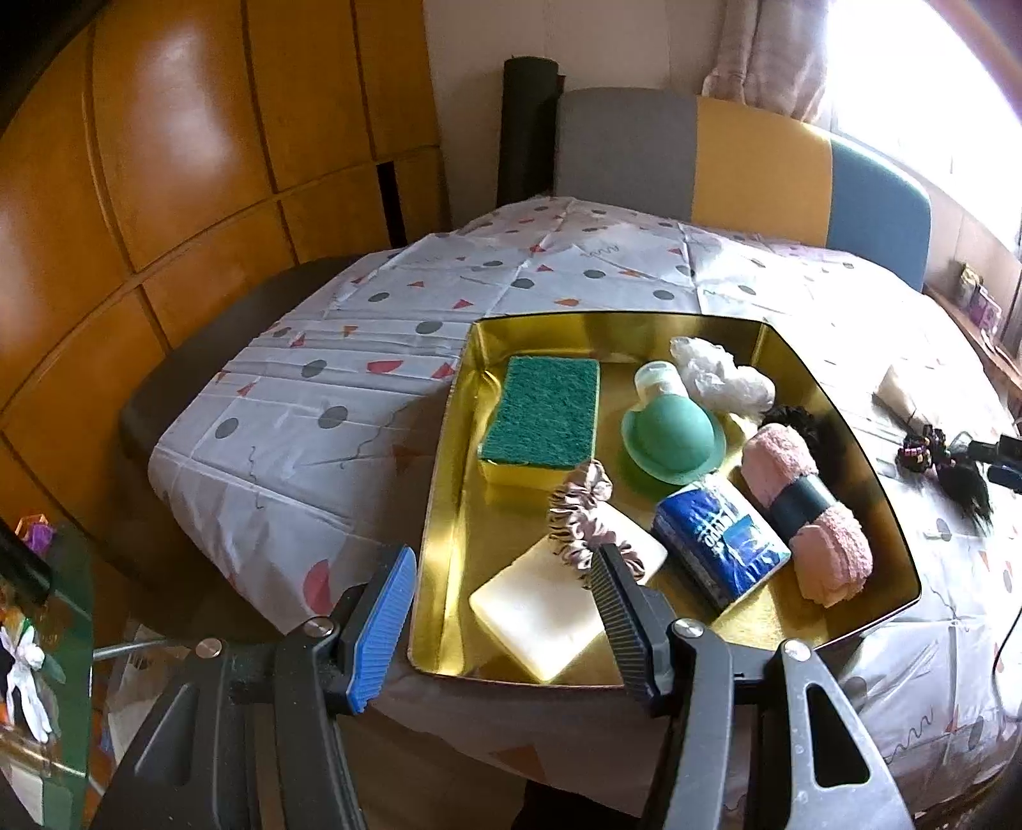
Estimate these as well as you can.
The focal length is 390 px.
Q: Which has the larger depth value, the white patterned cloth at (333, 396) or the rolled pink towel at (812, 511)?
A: white patterned cloth
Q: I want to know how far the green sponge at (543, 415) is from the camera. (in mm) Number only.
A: 255
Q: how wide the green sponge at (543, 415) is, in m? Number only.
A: 0.066
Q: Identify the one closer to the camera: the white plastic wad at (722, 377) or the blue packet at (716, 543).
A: blue packet
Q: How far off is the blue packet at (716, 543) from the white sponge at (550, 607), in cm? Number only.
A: 9.4
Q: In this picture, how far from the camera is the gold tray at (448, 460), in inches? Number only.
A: 9.0
